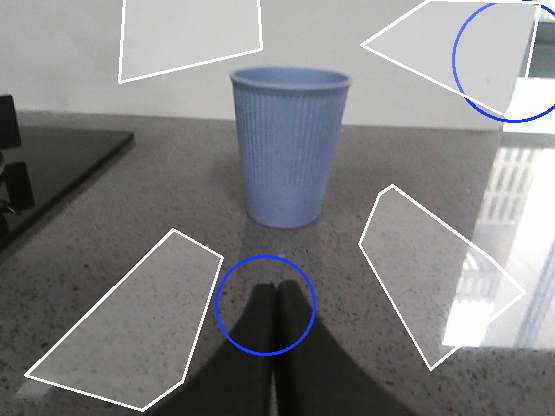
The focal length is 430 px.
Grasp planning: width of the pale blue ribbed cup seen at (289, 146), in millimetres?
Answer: 67
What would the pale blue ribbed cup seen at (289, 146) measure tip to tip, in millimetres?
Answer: 121
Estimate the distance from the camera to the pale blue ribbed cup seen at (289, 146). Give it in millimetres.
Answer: 271
